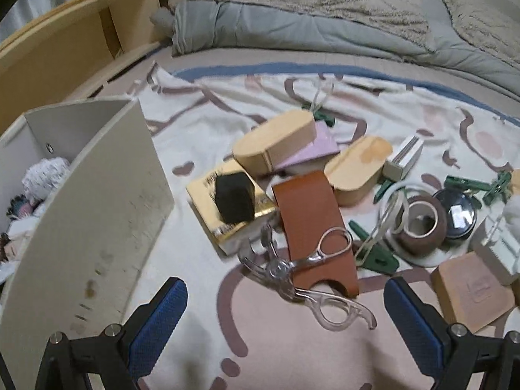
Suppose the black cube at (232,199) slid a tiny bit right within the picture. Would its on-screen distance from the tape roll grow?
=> no
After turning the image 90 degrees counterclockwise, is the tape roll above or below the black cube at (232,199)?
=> above
